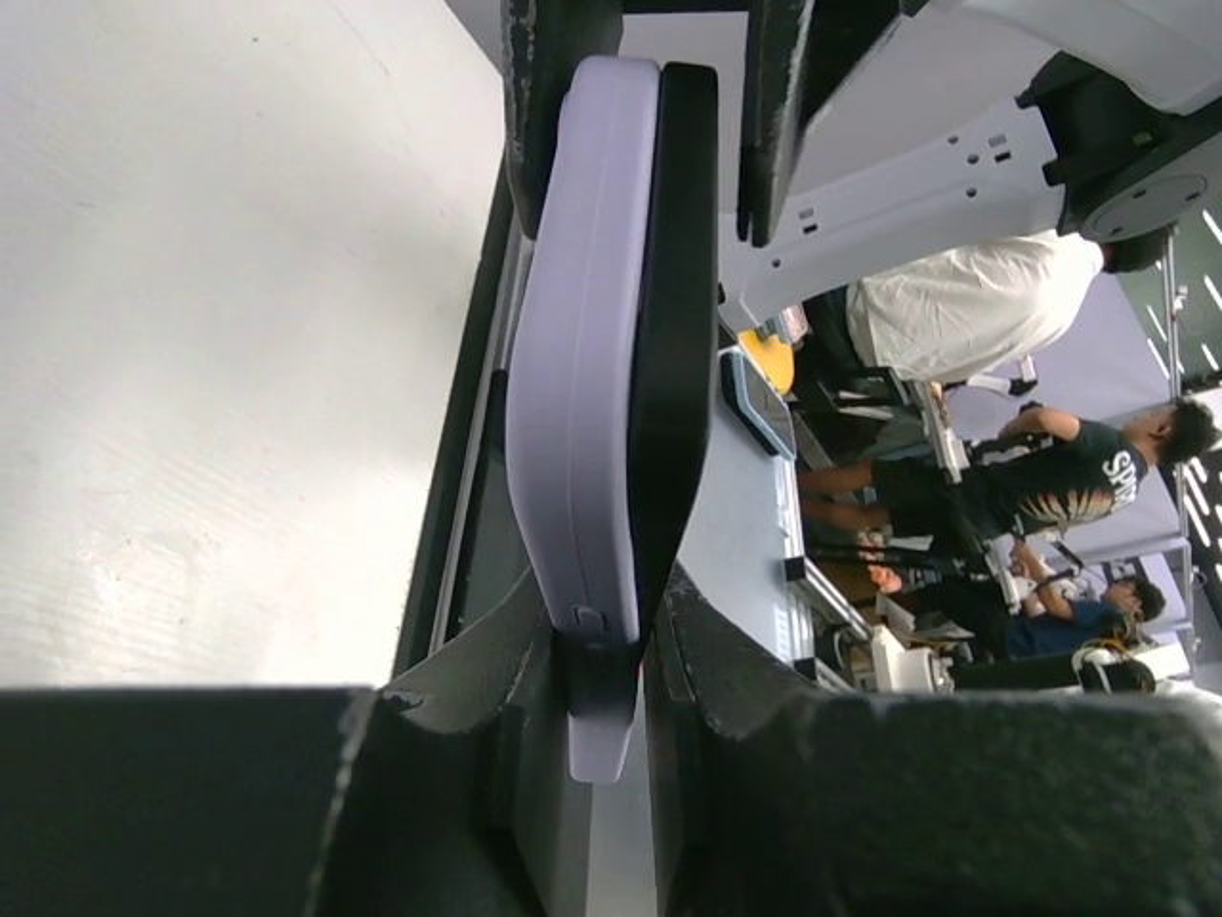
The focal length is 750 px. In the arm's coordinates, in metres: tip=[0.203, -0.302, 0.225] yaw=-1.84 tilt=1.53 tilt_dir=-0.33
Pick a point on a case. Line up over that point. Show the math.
Case: at (575, 383)
Going straight down, the gripper lands at: (63, 719)
Gap right in the picture ~ -0.069 m, ignoring height (the point only appears right of the landing spot because of the viewpoint)
Gap up in the picture ~ -0.025 m, ignoring height (the point only appears above the landing spot because of the viewpoint)
Picture right, in the arm's axes = (cos(yaw), sin(yaw)) = (cos(-1.84), sin(-1.84)) = (-0.266, -0.964)
Picture up, in the arm's axes = (-sin(yaw), cos(yaw)) = (0.964, -0.266)
Move = gap right * picture right + gap up * picture up = -0.069 * (-0.266, -0.964) + (-0.025) * (0.964, -0.266) = (-0.006, 0.073) m
New position = tip + move = (0.203, -0.302) + (-0.006, 0.073) = (0.197, -0.229) m
Distance to move = sqrt((-0.006)**2 + 0.073**2) = 0.073 m
Lined up to begin with (within 0.02 m)? 0.073 >= 0.02, so no
